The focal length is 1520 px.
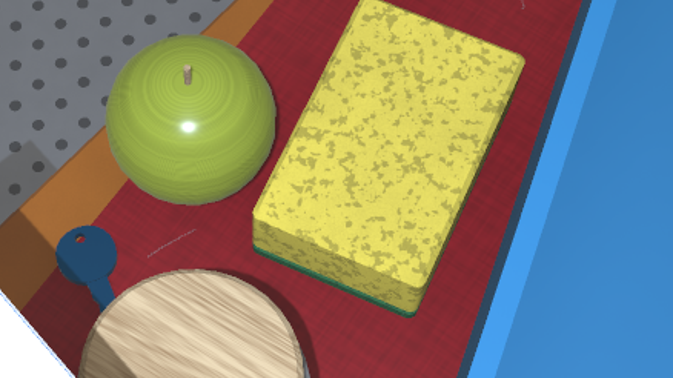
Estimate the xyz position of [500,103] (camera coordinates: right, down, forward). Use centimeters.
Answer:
(5.9, -3.1, 55.9)

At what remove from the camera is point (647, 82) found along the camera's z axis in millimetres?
603

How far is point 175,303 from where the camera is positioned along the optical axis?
1.495ft

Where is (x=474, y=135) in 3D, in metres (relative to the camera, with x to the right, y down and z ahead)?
(0.049, -0.019, 0.553)

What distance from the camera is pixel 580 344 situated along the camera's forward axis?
0.557 m

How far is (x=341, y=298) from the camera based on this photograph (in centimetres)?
56.2

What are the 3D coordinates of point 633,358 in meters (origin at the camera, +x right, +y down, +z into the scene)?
(0.106, 0.061, 0.555)

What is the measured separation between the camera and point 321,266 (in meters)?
0.550

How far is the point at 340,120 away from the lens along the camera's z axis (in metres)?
0.553

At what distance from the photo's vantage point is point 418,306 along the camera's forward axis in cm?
55.7

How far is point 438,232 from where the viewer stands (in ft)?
1.761

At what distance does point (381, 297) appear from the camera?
0.551 metres
